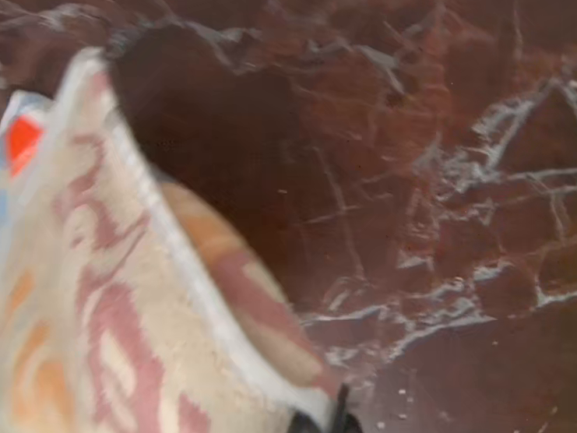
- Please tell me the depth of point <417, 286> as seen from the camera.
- About 262 millimeters.
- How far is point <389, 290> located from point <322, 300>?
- About 33 millimeters.
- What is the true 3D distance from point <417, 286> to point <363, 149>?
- About 68 millimeters.
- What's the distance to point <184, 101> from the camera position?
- About 270 millimeters.
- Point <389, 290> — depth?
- About 264 millimeters.
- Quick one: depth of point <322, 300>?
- About 270 millimeters.
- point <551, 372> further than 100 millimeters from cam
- Yes.
